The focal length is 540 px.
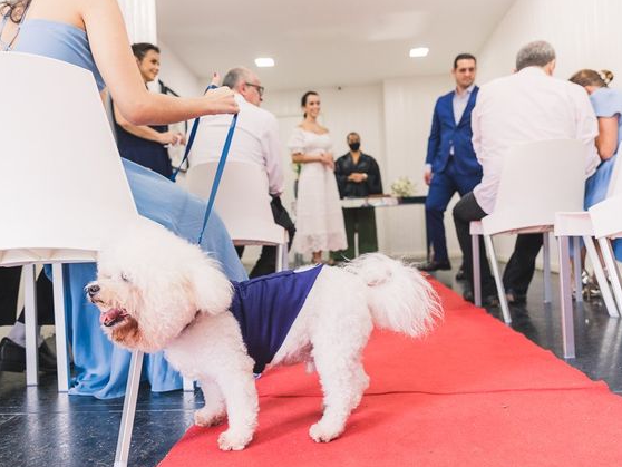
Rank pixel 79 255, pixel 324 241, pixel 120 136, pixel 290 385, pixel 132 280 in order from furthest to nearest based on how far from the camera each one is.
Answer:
pixel 324 241 > pixel 120 136 > pixel 290 385 > pixel 79 255 > pixel 132 280

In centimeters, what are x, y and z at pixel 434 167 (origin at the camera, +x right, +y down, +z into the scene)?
(102, -55, 447)

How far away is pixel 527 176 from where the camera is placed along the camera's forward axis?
2466mm

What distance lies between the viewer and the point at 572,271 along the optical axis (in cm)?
345

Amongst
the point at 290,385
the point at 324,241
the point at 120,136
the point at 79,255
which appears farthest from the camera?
the point at 324,241

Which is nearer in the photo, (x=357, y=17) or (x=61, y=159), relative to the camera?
(x=61, y=159)

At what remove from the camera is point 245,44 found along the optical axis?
691 centimetres

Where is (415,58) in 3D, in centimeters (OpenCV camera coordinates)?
(153, -256, 786)

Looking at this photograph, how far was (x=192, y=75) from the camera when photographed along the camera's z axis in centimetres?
806

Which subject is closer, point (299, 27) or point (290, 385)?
point (290, 385)

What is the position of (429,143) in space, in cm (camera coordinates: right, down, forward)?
(103, -78, 466)

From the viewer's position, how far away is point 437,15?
6276 mm

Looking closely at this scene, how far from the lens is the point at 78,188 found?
4.22 ft

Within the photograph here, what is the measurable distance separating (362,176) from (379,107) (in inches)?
98.0

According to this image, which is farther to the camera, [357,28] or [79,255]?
[357,28]

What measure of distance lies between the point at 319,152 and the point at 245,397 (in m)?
3.79

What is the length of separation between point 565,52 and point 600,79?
172cm

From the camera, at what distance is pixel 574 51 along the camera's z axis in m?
4.49

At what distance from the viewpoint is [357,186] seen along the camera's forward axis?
284 inches

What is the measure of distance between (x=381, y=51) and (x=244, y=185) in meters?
5.62

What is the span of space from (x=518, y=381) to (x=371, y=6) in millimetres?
5144

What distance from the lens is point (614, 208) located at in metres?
1.48

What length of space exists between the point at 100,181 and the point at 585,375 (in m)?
1.56
